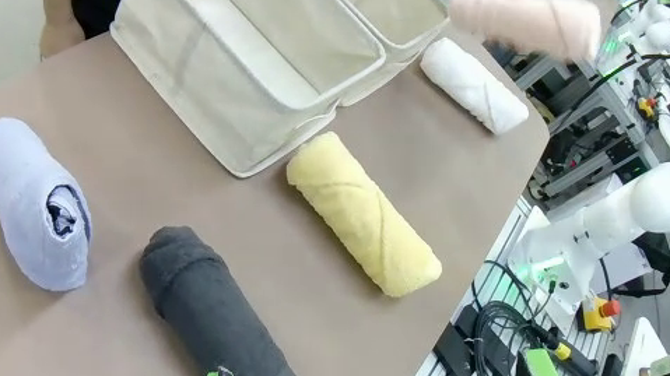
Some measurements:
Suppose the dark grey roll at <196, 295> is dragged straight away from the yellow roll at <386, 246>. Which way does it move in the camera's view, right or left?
Left.
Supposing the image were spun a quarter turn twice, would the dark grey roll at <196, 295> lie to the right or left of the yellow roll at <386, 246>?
Right.
